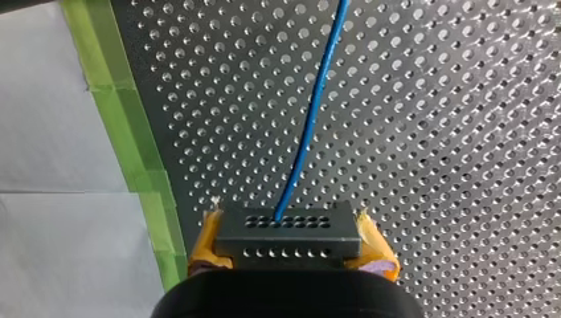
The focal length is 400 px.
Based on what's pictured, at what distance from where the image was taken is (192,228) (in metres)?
0.471

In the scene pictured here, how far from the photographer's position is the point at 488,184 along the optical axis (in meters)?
0.402

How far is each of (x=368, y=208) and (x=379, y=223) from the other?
2.2 cm

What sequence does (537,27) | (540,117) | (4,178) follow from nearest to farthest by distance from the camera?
(537,27) < (540,117) < (4,178)

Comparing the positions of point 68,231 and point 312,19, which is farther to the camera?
point 68,231

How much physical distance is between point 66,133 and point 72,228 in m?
0.132

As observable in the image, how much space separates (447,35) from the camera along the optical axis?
349 millimetres

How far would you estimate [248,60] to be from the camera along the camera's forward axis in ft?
1.239

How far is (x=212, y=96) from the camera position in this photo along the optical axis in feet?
1.304

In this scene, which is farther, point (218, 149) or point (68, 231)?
point (68, 231)

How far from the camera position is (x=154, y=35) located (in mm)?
380

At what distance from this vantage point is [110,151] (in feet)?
1.445

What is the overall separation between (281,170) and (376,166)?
99 mm

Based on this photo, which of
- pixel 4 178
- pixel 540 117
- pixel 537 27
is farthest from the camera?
pixel 4 178

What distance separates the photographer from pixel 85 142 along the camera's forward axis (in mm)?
440

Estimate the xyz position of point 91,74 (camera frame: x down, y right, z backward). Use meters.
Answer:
(-0.096, -0.192, -0.404)

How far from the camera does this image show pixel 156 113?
0.413 meters

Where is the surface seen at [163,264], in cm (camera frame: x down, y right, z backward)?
(11.8, -14.9, -50.1)

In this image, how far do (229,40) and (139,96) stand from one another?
0.112m

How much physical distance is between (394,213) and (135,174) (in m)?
0.290

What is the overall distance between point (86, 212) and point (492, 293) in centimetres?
48.8

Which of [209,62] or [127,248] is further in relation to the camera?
[127,248]

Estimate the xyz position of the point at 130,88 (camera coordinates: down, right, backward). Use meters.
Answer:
(-0.083, -0.154, -0.405)
